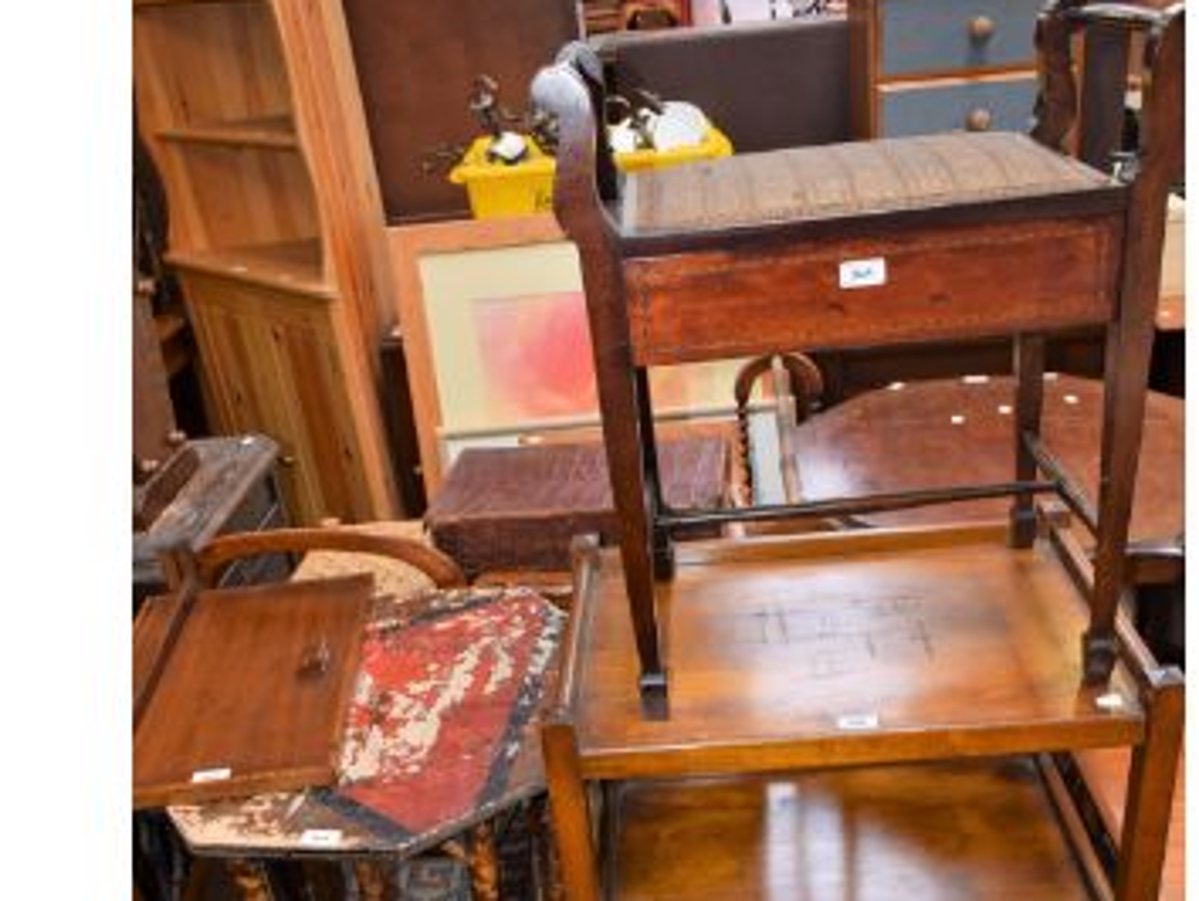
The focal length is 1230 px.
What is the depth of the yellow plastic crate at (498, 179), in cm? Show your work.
Endpoints: (447, 177), (554, 177)
Real span ≈ 26.7 cm
Span in pixels = 554 - 447 = 107 px
Depth = focal length * real span / span in pixels = 1230 * 26.7 / 107 = 306.9 cm
